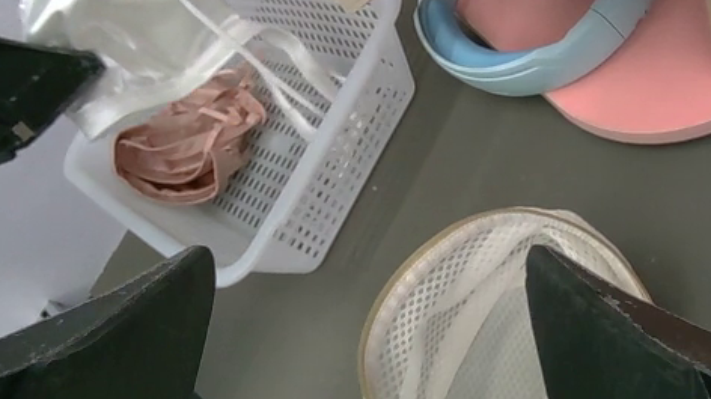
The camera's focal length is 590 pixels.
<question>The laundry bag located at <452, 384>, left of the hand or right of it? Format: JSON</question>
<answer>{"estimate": "right"}</answer>
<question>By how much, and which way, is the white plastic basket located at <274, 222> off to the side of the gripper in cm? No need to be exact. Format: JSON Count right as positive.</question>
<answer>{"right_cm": -7}</answer>
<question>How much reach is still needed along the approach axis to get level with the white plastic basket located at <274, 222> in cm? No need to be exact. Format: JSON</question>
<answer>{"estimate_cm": 15}</answer>
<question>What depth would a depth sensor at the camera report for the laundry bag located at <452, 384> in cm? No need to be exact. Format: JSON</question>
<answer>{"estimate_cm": 37}</answer>
